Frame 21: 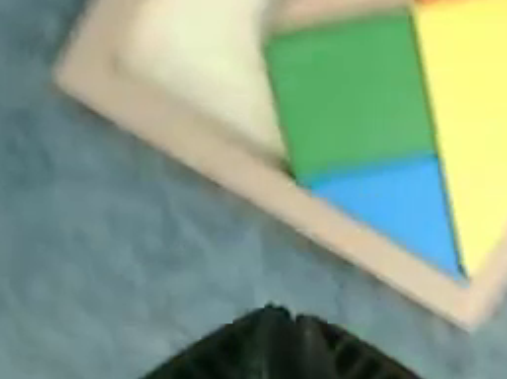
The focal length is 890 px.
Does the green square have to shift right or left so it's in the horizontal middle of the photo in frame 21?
left
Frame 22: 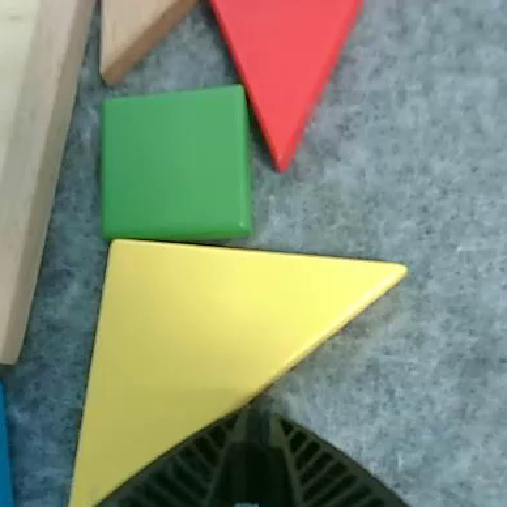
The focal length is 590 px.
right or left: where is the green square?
left
